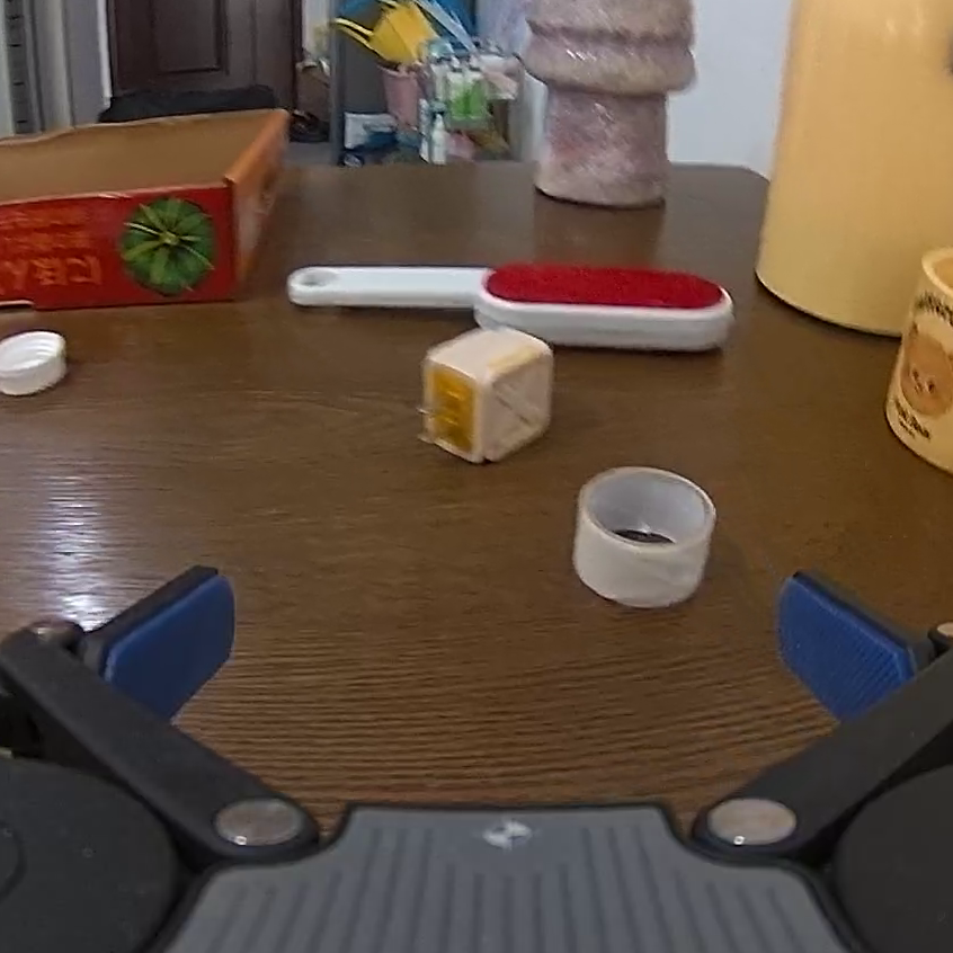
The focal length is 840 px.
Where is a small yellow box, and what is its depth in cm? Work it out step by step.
Location: (491, 381)
Edges: (488, 330), (488, 461)
Size in the image = 461 − 330 = 131 px
Physical size ≈ 5.3 cm
Depth = focal length × physical size ÷ size in the image = 840 × 5.3 ÷ 131 = 34.0 cm
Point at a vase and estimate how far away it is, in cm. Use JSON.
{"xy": [609, 51], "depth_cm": 57.5}
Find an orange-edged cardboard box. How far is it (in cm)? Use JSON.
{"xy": [159, 208], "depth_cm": 42.6}
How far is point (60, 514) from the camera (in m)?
0.287
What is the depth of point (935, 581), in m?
0.272
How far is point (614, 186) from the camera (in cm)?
63.6
